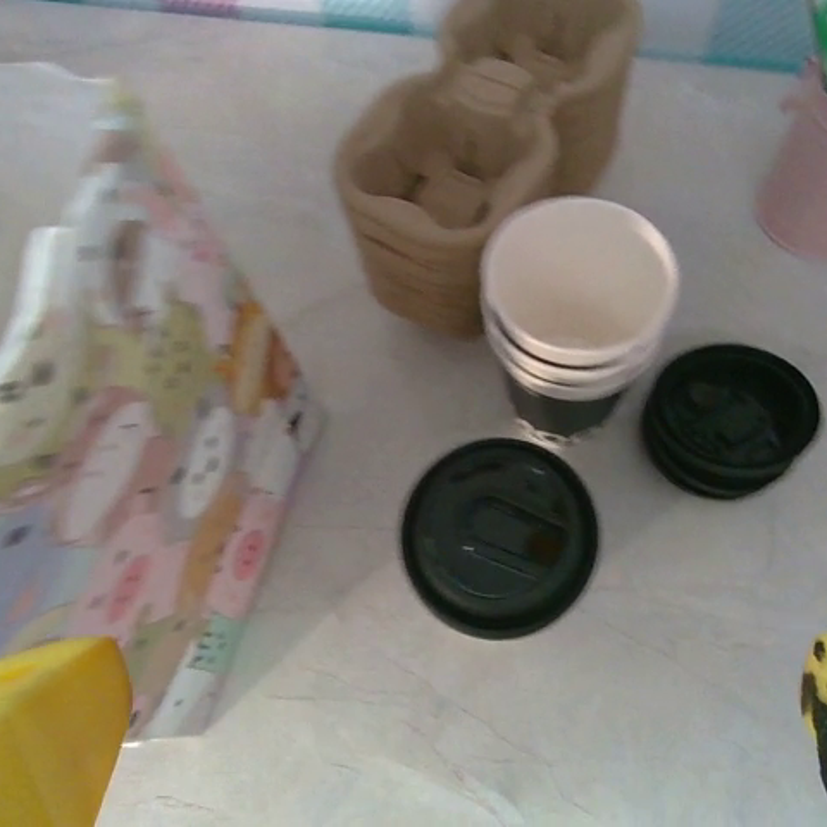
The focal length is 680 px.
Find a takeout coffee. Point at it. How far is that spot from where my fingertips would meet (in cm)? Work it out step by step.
Where the fingertips would meet: pixel (462, 671), depth ≈ 9.3 cm
Takeout coffee: pixel (578, 310), depth ≈ 33.2 cm
Ahead = object depth - fingertip depth = 33.2 - 9.3 = 23.9 cm
Right of the fingertips ≈ 6.0 cm
Down from the fingertips ≈ -8.6 cm
Straight-line distance = √(ahead² + right² + down²) = √(23.9² + 6.0² + (-8.6)²) = 26.1 cm
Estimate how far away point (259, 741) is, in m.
0.374
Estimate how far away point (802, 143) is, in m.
0.419
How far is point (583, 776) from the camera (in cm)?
35.4
